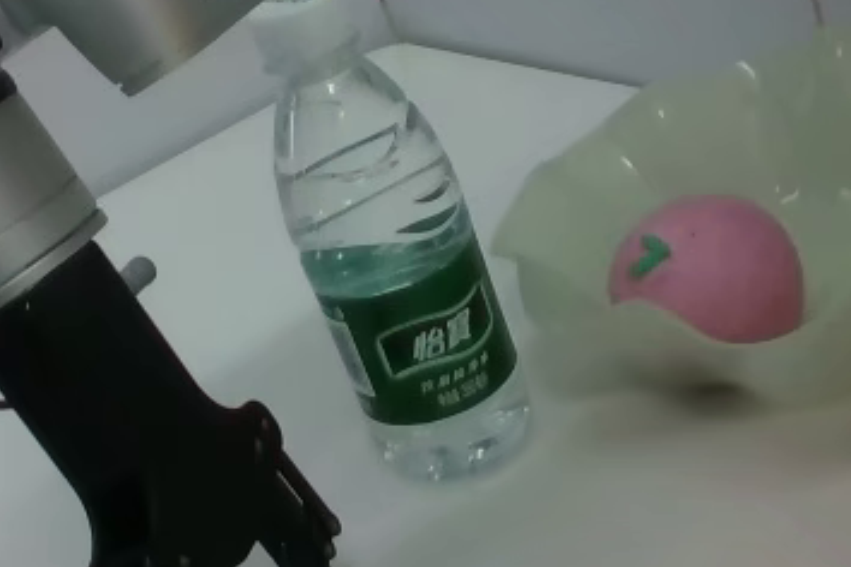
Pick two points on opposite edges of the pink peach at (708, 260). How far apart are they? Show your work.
Physical size ≈ 5.9 cm
Edges: (635, 232), (803, 297)
Apparent size = √((803 − 635)² + (297 − 232)²) = 180 px
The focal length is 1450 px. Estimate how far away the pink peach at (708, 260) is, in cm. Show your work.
Depth = focal length × physical size / apparent size = 1450 × 5.9 / 180 = 47.5 cm
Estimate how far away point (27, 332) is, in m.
0.364
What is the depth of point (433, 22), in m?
0.939
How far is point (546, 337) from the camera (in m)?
0.584
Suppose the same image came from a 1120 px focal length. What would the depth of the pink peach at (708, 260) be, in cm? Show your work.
Depth = focal length × physical size / apparent size = 1120 × 5.9 / 180 = 36.7 cm
